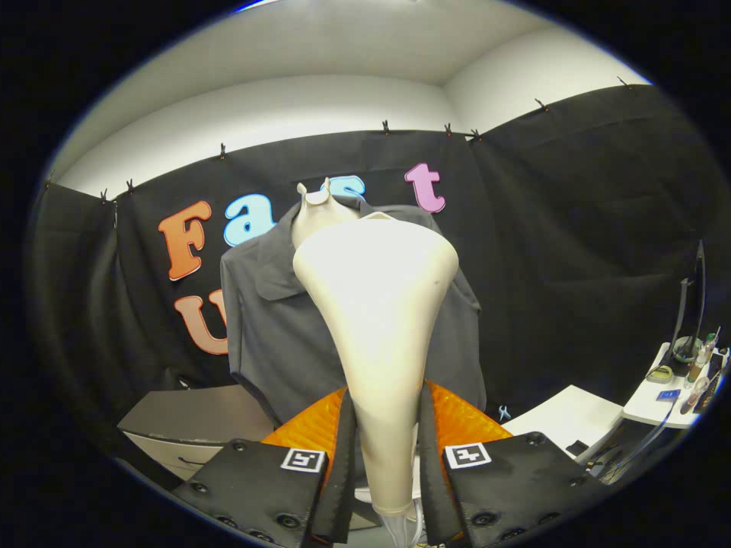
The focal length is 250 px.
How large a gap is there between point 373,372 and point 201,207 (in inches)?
48.89

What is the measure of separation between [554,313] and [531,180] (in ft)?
2.631

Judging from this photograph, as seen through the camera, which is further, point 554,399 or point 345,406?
point 554,399

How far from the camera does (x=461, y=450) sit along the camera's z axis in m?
0.058

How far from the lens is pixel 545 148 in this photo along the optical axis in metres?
0.856

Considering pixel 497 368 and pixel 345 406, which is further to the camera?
pixel 497 368

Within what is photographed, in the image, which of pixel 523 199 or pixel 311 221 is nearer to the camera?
pixel 311 221

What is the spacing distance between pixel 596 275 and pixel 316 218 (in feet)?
3.736

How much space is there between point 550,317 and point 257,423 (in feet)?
4.296

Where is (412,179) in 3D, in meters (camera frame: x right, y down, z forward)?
(0.231, -0.561, 1.182)

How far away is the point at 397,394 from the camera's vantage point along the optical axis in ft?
0.368

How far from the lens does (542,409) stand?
681 millimetres

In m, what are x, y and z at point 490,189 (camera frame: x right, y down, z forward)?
(0.717, -0.580, 1.249)

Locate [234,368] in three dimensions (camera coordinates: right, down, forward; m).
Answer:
(-0.230, 0.183, 0.360)

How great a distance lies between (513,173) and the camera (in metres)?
1.092

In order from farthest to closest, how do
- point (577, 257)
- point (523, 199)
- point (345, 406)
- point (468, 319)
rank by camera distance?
point (523, 199) → point (577, 257) → point (468, 319) → point (345, 406)

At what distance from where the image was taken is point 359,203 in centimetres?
45.0

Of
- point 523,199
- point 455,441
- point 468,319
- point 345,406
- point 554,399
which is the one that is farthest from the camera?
point 523,199

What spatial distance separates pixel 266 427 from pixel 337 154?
1267 mm

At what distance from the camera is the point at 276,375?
1.280ft

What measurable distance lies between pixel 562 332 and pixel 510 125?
1.336 m

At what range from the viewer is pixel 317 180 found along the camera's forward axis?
1088mm

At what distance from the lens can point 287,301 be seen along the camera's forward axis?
406 mm
